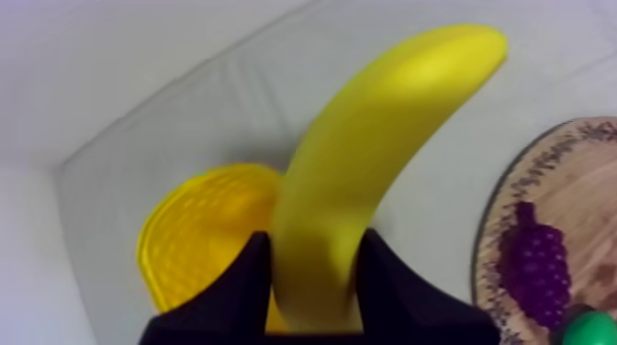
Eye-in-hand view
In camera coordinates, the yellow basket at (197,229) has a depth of 40.1 centimeters.
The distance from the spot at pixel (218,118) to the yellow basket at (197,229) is 14.6 centimeters.
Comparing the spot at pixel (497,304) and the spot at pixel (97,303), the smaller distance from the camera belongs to the spot at pixel (497,304).
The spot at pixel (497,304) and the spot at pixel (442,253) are 8.6 centimeters apart.
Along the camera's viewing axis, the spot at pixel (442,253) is 35.3 centimeters out.
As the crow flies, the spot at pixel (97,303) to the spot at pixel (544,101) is 70.2 centimeters.
